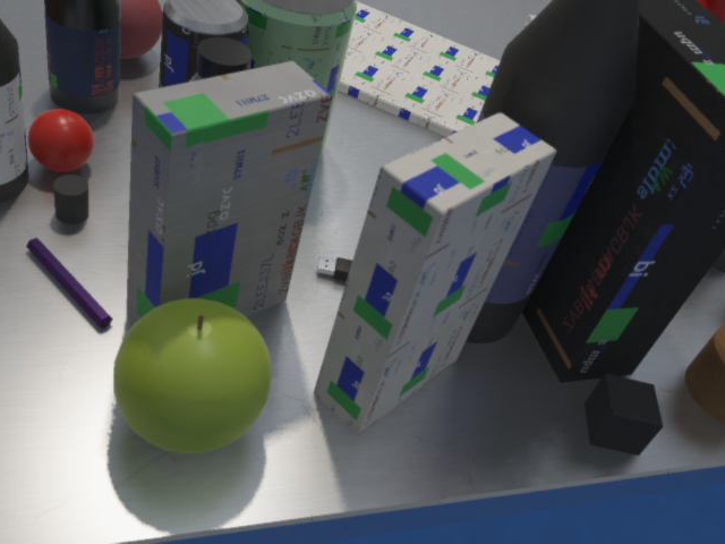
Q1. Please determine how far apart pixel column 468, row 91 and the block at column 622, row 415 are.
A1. 15.4 inches.

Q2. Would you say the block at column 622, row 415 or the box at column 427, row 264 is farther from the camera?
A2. The block.

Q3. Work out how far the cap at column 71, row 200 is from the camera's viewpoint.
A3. 20.0 inches.

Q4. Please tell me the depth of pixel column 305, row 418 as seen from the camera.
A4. 17.9 inches.

